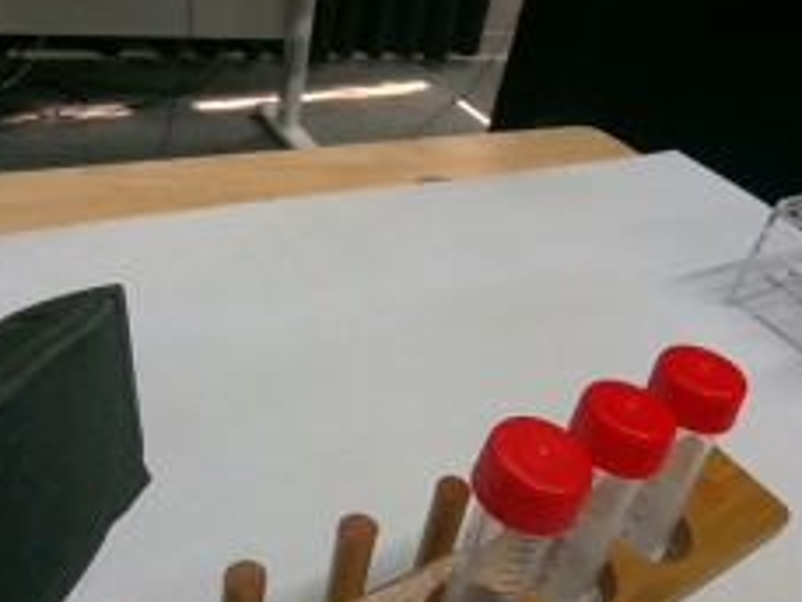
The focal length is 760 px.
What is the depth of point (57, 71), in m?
1.95
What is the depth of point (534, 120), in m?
1.66
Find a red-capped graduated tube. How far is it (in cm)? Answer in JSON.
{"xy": [534, 470], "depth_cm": 13.5}
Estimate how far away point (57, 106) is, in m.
1.80
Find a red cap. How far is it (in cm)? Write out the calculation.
Pixel: (698, 383)
Edge pixels: (652, 372), (737, 406)
Apparent size = sqrt((737 - 652)**2 + (406 - 372)**2) = 92 px
Physical size ~ 1.9 cm
Distance from the camera = focal length * physical size / apparent size = 760 * 1.9 / 92 = 15.7 cm
